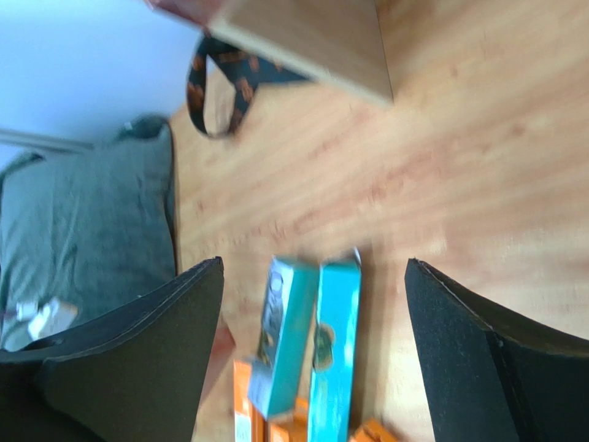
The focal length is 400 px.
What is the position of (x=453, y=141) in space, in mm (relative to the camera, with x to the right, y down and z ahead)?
(142, -71, 345)

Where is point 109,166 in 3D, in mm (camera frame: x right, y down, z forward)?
(-355, -106, 778)

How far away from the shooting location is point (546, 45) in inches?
11.34

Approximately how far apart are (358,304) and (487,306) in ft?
0.969

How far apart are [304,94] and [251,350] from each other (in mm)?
364

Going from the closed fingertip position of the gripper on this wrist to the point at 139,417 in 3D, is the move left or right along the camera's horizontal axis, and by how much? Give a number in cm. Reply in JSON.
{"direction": "left", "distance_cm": 3.9}

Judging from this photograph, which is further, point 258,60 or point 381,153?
point 258,60

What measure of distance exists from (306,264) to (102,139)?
70.5 cm

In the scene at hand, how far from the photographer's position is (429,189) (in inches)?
14.24

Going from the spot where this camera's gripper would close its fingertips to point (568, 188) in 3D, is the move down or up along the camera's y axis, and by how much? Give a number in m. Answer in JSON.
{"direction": "up", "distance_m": 0.040}

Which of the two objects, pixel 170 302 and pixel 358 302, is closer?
pixel 170 302

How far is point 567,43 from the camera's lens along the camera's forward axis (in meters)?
0.276

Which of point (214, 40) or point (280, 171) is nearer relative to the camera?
point (280, 171)

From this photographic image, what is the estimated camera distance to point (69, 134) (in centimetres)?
90.0

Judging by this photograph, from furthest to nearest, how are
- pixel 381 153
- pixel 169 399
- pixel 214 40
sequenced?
pixel 214 40 → pixel 381 153 → pixel 169 399

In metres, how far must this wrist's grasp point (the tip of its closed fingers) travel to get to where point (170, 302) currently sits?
0.061

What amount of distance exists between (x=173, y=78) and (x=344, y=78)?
19.71 inches

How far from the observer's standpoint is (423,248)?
364 millimetres

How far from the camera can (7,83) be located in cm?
70.7

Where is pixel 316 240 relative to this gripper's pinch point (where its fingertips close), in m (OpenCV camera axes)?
(0.020, 0.007, 0.332)

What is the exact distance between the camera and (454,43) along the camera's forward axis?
349 millimetres

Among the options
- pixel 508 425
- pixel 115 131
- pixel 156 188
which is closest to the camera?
pixel 508 425

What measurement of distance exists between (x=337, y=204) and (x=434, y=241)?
0.437 feet

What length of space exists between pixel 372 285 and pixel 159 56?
545 mm

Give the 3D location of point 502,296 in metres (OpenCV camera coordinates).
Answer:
(0.165, 0.059, 0.304)

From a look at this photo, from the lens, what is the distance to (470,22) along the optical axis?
33.9 centimetres

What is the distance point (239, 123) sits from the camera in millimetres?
642
